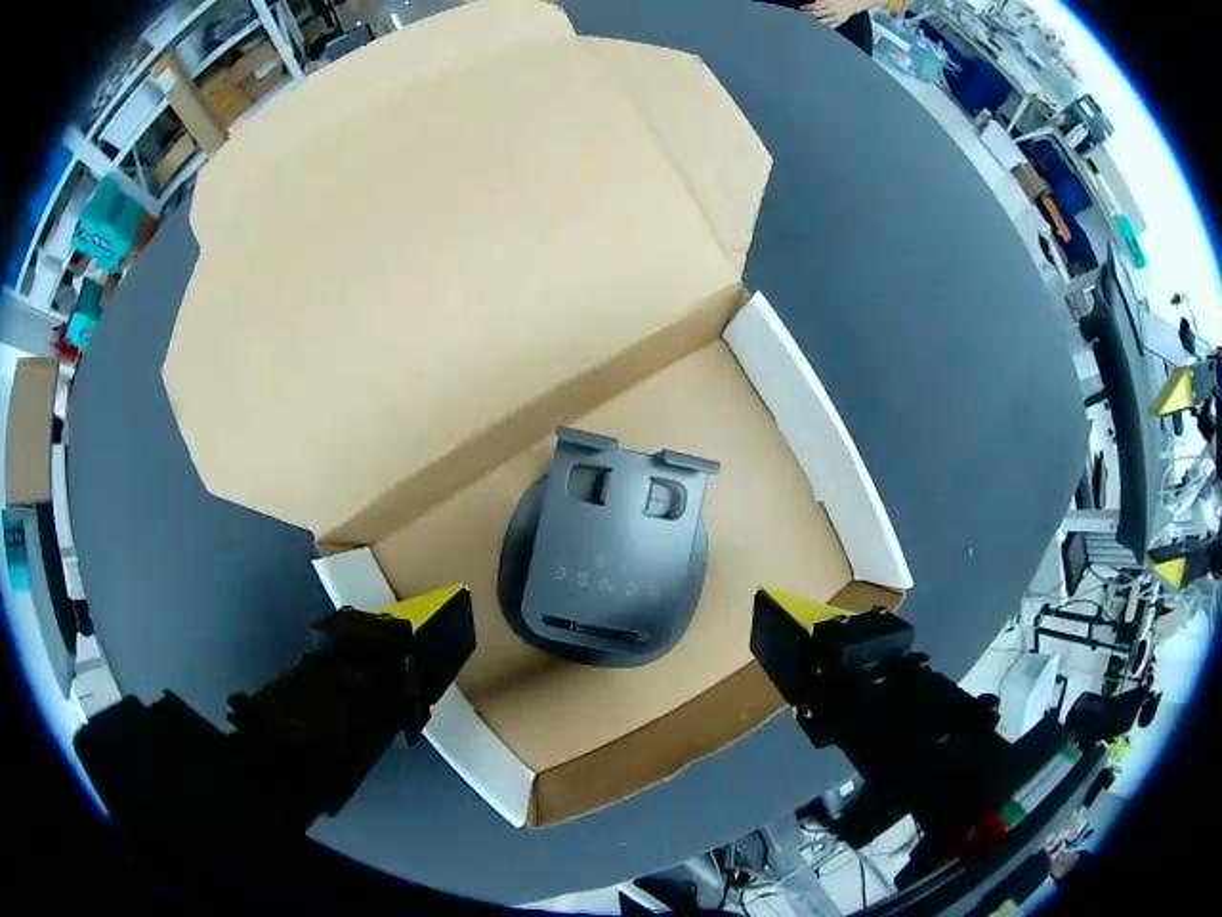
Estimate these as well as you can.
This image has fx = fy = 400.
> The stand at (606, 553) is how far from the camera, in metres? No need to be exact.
0.14 metres.
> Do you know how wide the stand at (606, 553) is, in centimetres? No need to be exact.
8 centimetres.
